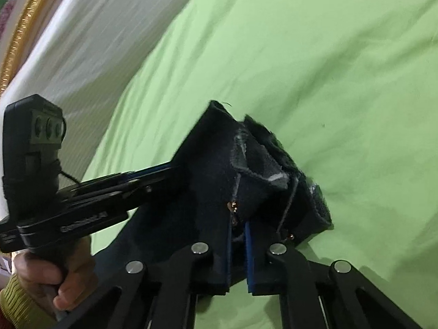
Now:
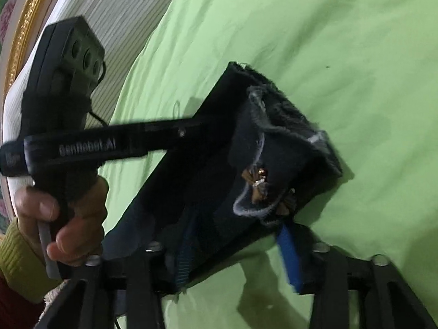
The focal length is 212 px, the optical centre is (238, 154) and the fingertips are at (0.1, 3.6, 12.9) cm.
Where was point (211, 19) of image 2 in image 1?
[211, 53]
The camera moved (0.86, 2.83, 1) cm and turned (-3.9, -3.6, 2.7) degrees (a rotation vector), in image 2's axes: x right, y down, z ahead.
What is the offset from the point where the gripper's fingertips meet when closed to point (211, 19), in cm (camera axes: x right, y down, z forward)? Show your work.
Same point in image 1: (211, 53)
Lens distortion: too large to triangulate
Depth ≈ 19.6 cm
Right of the camera ≈ -2.9 cm
Down from the camera ≈ -14.7 cm
From the fingertips = (right, down, depth) − fingertips = (-2.9, -14.7, 19.6) − (0.1, 3.6, 12.9) = (-3.0, -18.3, 6.7) cm
If I closed now, would that point be between the fingertips? no
